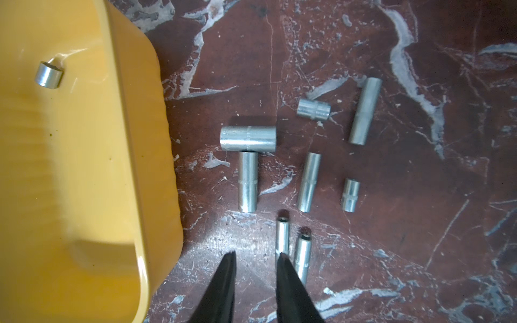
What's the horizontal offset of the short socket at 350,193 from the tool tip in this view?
Looks like 7.6 centimeters to the right.
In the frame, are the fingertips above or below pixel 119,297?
The fingertips appear above pixel 119,297 in the frame.
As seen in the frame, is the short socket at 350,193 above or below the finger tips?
The short socket at 350,193 appears above the finger tips in the frame.
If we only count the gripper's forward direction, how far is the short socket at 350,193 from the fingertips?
Something like 5.7 centimeters.
